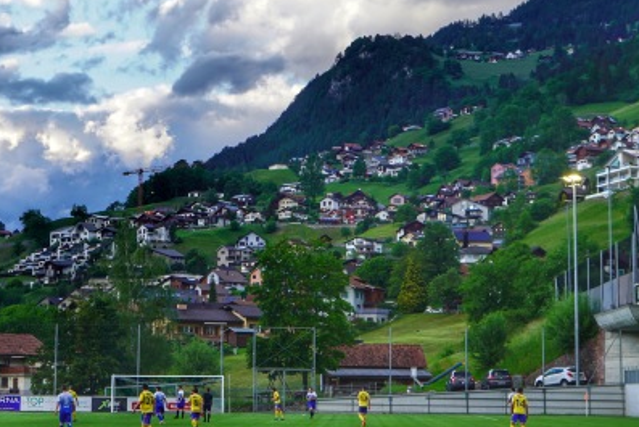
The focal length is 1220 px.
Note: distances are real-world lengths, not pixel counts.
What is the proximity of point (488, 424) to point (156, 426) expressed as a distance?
626 inches

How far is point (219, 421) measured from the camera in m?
66.1

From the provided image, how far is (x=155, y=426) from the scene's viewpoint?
5778 cm

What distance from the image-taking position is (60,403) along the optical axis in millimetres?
44308

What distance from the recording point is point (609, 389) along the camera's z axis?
75.7m

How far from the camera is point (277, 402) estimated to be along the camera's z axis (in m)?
66.7

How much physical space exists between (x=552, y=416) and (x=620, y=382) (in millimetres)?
9787

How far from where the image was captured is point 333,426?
57.4 m

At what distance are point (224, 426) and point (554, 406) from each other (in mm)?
26257

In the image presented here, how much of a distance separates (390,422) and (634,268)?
76.5 feet

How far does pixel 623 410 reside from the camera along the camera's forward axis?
7490cm

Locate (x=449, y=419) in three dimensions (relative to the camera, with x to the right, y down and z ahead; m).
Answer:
(7.17, 11.35, 67.87)

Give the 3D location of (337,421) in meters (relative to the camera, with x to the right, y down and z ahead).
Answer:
(0.94, 11.06, 65.39)

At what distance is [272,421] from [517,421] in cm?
2506

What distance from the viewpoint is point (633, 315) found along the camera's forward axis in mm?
76372

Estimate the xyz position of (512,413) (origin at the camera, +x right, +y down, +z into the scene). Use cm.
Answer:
(667, 691, 4275)

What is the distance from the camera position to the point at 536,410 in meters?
76.8
